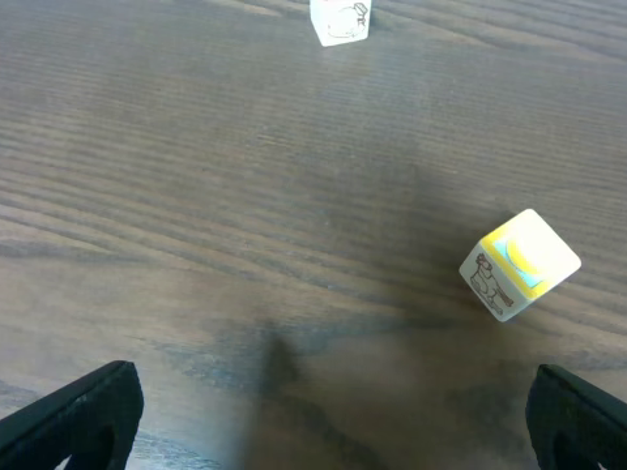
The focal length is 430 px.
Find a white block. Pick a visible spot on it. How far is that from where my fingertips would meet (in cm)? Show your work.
Where the fingertips would meet: pixel (326, 385), depth ≈ 9.5 cm
White block: pixel (520, 261), depth ≈ 16.3 cm
Ahead = object depth − fingertip depth = 16.3 − 9.5 = 6.8 cm
Right of the fingertips ≈ 7.4 cm
Down from the fingertips ≈ -2.4 cm
Total distance = √(ahead² + right² + down²) = √(6.8² + 7.4² + (-2.4)²) = 10.3 cm
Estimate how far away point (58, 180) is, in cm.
21.4
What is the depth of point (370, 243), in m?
0.201
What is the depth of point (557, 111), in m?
0.240
